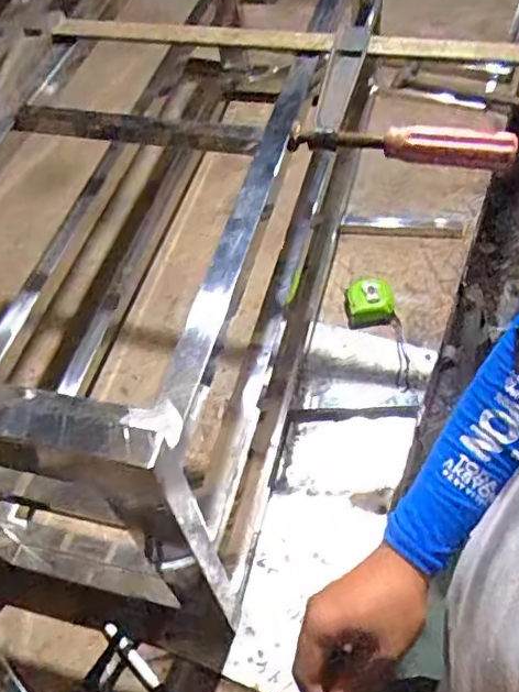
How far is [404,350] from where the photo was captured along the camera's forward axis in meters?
0.863

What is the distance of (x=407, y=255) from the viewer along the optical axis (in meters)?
0.981

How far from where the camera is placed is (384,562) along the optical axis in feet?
1.659

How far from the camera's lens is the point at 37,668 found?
651 millimetres

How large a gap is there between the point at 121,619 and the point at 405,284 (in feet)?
1.960

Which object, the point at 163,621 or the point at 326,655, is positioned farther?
the point at 163,621

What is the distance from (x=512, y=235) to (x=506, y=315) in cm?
33.8

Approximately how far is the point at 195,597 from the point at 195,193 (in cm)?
66.1

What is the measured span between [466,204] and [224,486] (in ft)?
2.338

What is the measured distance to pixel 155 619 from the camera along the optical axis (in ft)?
2.179

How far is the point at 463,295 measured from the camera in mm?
961

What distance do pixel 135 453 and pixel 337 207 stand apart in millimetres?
776

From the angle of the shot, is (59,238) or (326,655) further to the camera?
(59,238)

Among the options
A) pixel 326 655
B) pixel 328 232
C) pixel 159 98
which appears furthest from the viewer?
pixel 159 98

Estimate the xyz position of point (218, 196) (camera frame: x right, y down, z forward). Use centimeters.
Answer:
(-7.1, -25.9, 109.0)

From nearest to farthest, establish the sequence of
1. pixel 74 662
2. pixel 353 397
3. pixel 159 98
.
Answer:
1. pixel 74 662
2. pixel 353 397
3. pixel 159 98

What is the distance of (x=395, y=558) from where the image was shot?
19.77 inches

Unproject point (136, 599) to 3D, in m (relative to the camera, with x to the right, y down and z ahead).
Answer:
(-0.129, 0.266, 0.656)

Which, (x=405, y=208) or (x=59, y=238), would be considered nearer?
(x=59, y=238)

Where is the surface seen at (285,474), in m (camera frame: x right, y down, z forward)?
(0.032, 0.158, 0.770)

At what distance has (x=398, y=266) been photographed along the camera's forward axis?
971 millimetres

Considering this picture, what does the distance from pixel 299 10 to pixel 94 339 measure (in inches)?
33.03

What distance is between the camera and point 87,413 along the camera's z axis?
1.308ft
